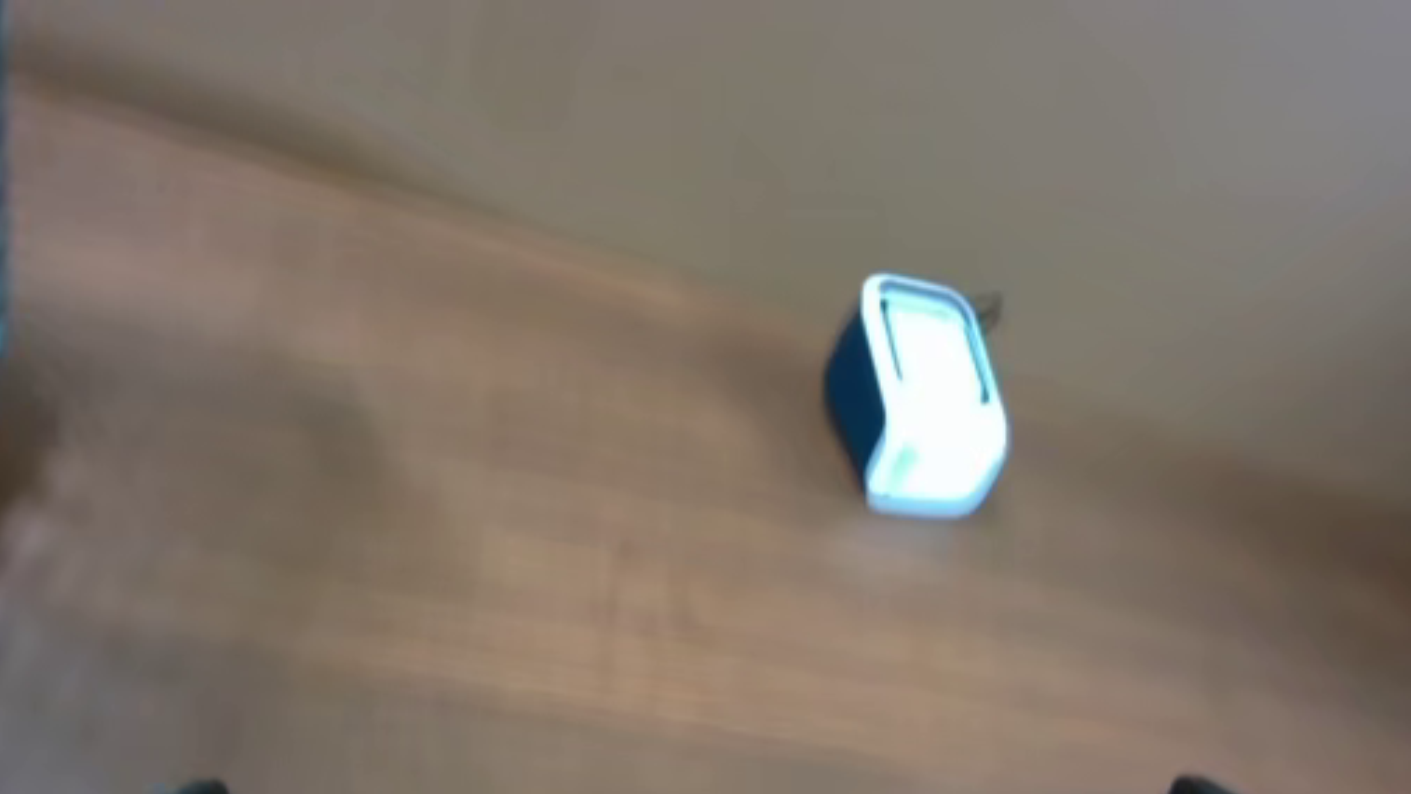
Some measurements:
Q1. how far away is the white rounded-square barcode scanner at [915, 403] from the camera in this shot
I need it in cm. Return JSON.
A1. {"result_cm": 52.4}

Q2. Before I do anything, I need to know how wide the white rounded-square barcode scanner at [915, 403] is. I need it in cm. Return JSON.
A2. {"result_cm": 10.0}

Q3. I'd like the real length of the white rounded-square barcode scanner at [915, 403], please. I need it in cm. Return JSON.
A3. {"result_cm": 15.6}

